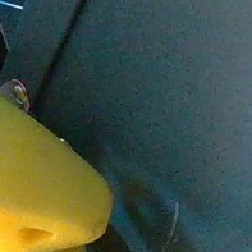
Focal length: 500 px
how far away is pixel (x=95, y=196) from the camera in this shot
10.2 cm or so.
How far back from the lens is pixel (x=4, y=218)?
Approximately 9.0 cm.
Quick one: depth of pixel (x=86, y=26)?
I'd estimate 10.3 cm.
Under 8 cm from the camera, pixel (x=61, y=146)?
No
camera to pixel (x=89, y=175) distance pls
Estimated at 10.4 cm.
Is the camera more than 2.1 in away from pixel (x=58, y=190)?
Yes
